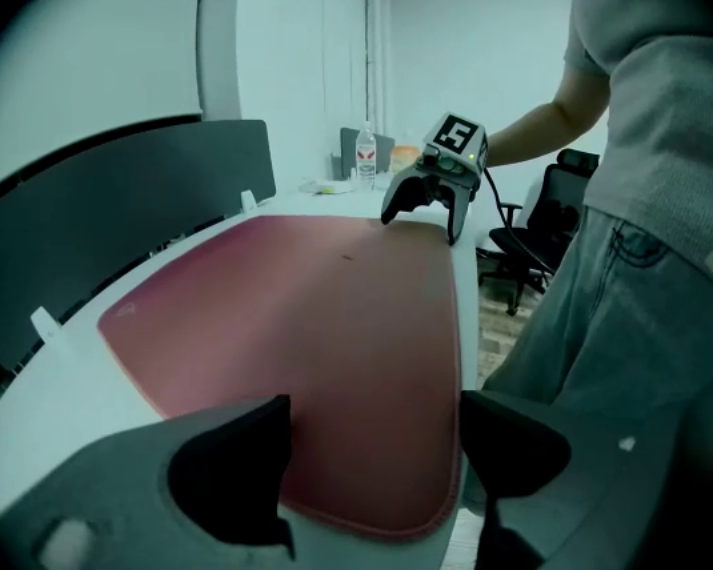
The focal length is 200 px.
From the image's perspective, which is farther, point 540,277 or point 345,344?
point 540,277

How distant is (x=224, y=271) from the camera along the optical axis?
24.1 cm

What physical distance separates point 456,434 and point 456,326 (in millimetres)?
81

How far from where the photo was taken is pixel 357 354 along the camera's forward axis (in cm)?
13.0

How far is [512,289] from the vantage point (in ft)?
4.667

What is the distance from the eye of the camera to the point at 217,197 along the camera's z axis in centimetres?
43.8

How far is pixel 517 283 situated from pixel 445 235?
1369 millimetres

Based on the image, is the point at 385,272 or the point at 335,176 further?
the point at 335,176

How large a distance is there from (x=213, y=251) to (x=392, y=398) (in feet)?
1.146

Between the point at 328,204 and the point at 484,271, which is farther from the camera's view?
the point at 484,271

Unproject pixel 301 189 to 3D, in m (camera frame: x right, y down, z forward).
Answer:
(-0.208, -0.361, 0.722)

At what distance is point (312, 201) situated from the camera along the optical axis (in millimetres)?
559

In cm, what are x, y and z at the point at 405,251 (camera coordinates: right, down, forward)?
(6.4, -4.5, 25.7)

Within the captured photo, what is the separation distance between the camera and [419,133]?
134.8 centimetres

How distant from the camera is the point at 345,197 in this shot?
588 millimetres

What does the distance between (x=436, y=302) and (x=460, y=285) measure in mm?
51

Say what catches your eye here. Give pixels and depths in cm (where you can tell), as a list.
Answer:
- grey partition (104, 215)
- office chair (531, 228): 123.8 cm

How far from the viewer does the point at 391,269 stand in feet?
0.719
